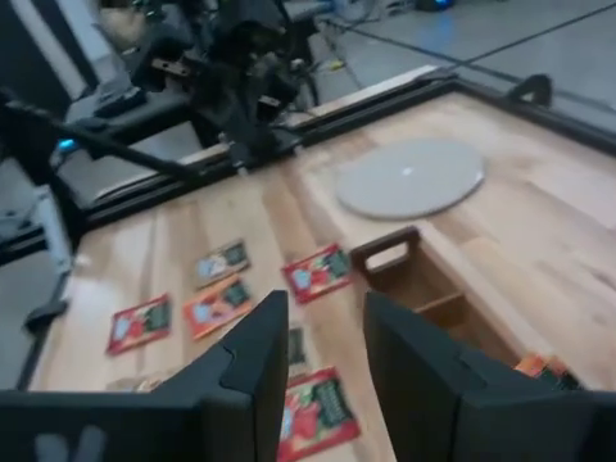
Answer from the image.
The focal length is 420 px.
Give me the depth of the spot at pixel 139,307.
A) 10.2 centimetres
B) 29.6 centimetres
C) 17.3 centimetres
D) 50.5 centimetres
D
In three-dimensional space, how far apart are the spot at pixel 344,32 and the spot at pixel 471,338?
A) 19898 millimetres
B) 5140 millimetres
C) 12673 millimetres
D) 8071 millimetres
B
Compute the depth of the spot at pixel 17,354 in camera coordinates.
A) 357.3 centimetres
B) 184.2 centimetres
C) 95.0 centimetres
B
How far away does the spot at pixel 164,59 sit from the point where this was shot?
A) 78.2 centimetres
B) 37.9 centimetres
B
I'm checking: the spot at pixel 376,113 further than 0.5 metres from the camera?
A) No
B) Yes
B
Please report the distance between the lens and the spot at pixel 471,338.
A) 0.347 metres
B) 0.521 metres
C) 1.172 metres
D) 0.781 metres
A
